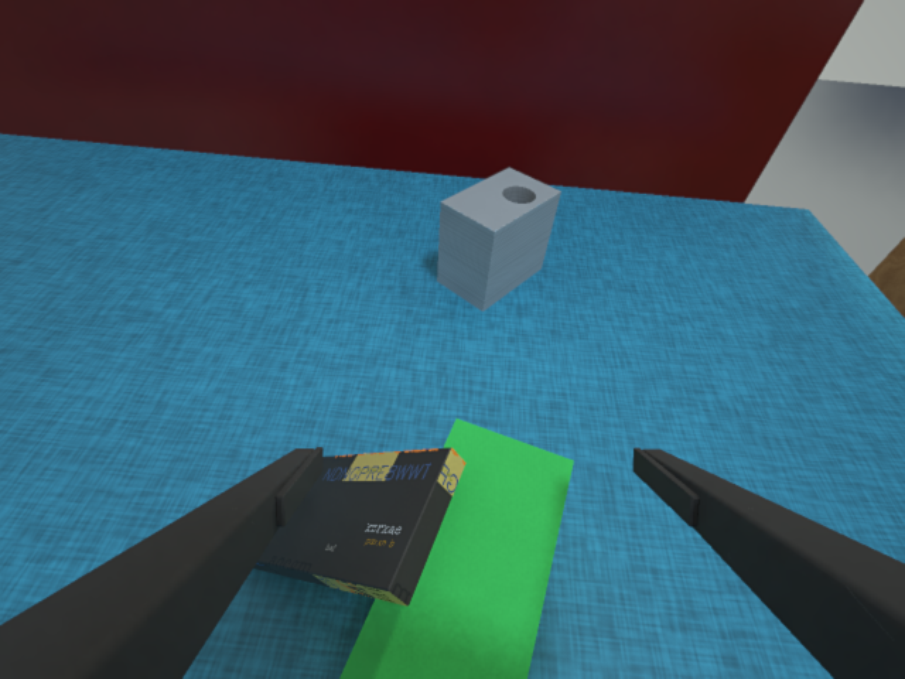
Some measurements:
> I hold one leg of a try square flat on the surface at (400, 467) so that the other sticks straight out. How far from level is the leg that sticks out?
About 50°
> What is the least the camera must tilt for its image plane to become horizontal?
About 43°
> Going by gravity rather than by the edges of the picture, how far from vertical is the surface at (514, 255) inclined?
About 0°
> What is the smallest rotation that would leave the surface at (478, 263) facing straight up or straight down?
About 90°
